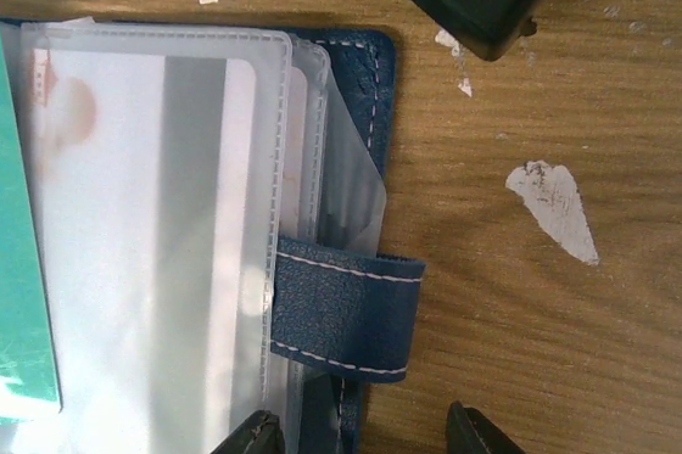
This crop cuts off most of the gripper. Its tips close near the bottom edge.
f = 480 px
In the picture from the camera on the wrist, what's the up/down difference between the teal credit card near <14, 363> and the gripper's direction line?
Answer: up: 1.0 cm
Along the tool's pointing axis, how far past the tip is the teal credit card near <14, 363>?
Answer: 1.0 cm
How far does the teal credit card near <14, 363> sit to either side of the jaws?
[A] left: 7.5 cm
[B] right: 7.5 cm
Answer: A
